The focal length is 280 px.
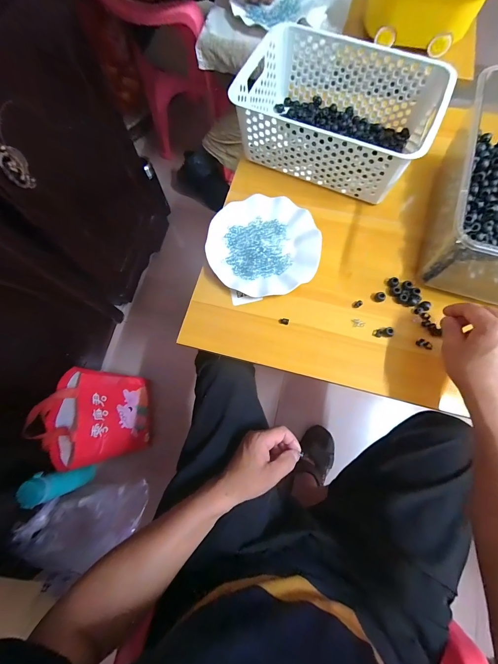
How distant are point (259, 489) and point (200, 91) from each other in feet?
4.151

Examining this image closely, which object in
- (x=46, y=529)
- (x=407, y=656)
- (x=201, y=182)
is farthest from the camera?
(x=201, y=182)

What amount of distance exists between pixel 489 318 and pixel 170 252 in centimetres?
103.9

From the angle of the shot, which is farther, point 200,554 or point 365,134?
point 365,134

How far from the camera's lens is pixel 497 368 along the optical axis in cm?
31.3

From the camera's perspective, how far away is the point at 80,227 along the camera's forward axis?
0.714 metres

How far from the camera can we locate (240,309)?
1.490 feet

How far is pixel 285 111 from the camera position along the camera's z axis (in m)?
0.562

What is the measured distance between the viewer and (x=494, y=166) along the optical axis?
0.445 meters

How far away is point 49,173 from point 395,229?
0.677 m

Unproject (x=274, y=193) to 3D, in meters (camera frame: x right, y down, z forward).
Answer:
(0.047, -0.254, 0.517)

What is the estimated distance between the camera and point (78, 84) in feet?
1.924

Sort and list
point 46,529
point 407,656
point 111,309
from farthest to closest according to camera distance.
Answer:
point 111,309 → point 46,529 → point 407,656

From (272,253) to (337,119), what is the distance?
1.020 ft

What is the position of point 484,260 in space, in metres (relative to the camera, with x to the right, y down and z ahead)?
(0.342, -0.104, 0.410)

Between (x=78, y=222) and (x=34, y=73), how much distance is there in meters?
0.283

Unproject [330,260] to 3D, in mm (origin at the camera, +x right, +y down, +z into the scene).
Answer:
(135, -118, 468)

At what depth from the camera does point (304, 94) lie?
0.552 m

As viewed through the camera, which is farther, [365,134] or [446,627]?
[365,134]

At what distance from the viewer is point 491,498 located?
289 mm

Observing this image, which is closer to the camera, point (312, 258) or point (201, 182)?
point (312, 258)

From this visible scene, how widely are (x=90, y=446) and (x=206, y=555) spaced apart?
42.2 centimetres

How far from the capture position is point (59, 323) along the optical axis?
78.4cm
